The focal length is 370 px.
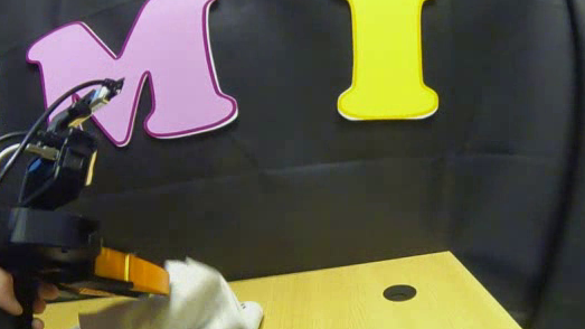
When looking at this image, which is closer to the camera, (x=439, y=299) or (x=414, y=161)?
(x=439, y=299)

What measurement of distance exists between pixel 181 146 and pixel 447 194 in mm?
469

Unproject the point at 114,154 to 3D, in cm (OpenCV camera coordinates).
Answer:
(-30.5, -3.8, 57.2)

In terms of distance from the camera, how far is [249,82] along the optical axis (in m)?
0.561

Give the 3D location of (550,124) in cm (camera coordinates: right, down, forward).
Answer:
(43.4, -11.5, 50.9)

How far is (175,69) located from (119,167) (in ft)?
0.679

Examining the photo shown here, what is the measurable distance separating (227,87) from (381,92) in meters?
0.241

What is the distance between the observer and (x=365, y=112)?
567 millimetres

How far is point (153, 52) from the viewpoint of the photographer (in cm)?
54.2

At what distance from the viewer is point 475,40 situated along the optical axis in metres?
0.540

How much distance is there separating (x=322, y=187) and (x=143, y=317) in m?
0.374

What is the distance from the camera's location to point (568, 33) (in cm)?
46.7

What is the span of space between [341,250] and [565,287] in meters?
0.433

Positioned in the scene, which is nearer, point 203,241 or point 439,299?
point 439,299

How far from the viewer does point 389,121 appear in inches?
22.56

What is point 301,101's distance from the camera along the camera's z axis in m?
0.568

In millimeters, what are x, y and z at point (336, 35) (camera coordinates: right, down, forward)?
(62, -243, 547)

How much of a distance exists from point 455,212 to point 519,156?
0.566 feet

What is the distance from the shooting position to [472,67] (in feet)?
1.801

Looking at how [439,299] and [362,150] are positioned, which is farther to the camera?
[362,150]

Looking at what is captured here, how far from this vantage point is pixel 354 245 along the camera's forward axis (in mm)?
634
